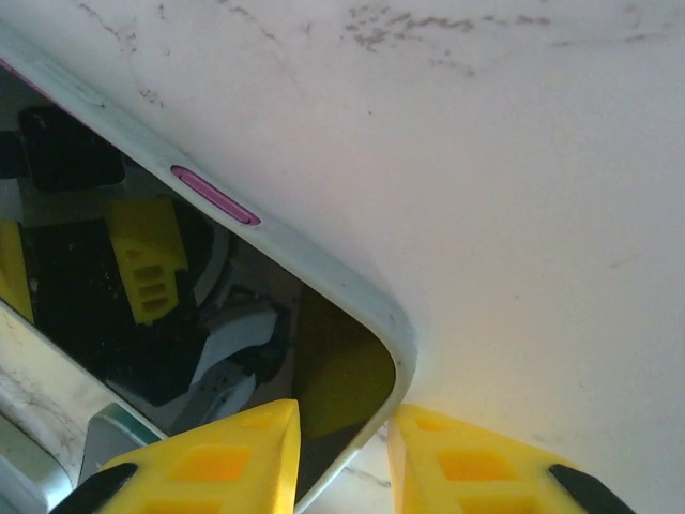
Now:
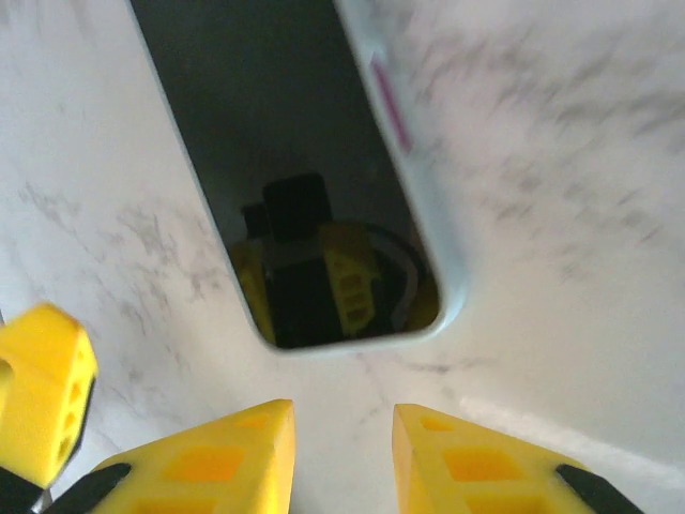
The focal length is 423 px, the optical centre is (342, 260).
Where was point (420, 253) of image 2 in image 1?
moved
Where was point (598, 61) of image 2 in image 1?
out of view
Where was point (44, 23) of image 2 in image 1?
out of view
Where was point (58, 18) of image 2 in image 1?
out of view
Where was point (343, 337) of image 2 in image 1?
moved
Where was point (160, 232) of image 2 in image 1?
out of view
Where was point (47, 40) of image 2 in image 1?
out of view
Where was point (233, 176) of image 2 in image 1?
out of view
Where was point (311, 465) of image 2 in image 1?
out of view
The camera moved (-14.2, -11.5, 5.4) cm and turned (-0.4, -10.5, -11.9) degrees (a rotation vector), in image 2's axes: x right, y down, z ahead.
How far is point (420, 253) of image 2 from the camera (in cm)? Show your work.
Match in image 1: it moved, so can't triangulate
Estimated depth ≈ 9.3 cm
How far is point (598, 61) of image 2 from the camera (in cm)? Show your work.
Match in image 1: out of view, so can't triangulate
Estimated depth ≈ 7.3 cm
